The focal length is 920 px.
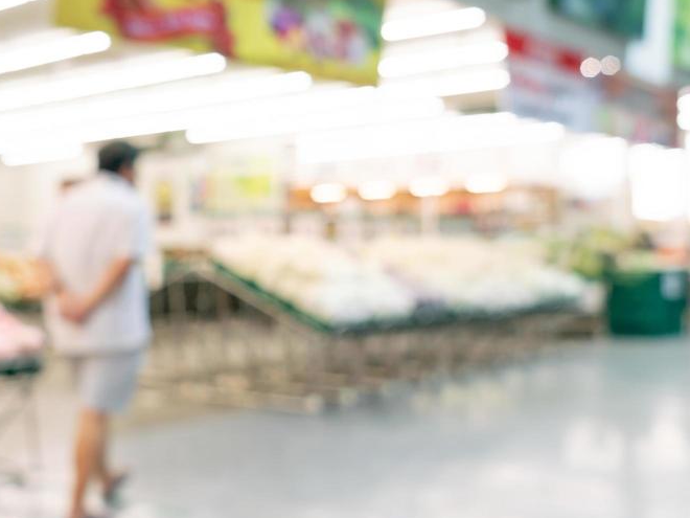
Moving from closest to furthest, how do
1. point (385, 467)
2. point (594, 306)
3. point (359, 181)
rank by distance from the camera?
point (385, 467) < point (594, 306) < point (359, 181)

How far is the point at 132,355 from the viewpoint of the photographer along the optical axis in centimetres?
397

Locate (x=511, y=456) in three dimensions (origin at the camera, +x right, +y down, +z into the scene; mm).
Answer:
(959, 1170, 5668)

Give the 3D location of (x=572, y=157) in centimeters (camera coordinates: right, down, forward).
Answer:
(346, -158, 1523)

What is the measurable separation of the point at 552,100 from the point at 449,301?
2.00m

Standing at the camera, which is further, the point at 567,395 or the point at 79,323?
the point at 567,395

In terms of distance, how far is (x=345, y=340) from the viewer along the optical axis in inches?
386

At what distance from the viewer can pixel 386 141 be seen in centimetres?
1658

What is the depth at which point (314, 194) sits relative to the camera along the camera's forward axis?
17.9 meters

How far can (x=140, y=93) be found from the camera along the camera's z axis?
1225 cm

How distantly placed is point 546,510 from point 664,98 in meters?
8.60

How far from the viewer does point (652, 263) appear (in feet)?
44.1

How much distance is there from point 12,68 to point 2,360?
738 cm

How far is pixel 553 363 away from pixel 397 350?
1.63m

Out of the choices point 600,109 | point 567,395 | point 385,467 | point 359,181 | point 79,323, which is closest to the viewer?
point 79,323

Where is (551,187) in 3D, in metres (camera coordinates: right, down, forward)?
(3.25, -1.14, 15.70)

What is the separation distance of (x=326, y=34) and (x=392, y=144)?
427 inches

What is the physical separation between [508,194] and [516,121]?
1278mm

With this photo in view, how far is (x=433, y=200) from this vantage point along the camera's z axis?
17206mm

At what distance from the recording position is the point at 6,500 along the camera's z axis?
14.2 feet

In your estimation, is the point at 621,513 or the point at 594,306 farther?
the point at 594,306

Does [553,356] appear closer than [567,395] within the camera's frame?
No

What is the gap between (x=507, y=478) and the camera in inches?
201
